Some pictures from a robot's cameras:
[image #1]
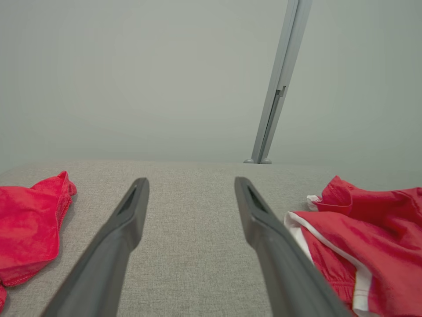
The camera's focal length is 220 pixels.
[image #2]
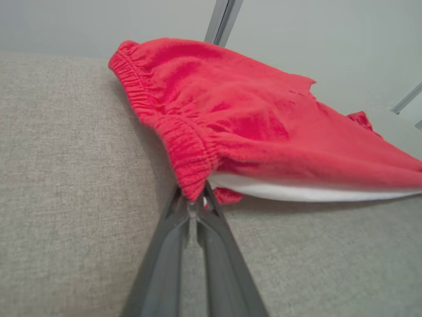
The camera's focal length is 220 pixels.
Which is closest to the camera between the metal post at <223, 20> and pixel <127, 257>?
Pixel <127, 257>
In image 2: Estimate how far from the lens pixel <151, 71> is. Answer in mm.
182 millimetres
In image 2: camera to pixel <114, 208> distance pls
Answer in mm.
113 millimetres
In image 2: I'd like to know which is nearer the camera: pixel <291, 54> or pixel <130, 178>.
Pixel <130, 178>
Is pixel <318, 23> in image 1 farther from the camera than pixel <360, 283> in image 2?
Yes
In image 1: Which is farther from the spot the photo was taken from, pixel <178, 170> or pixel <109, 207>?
Pixel <178, 170>
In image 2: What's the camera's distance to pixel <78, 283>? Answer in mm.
84 millimetres
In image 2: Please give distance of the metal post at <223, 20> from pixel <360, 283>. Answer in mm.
578 millimetres
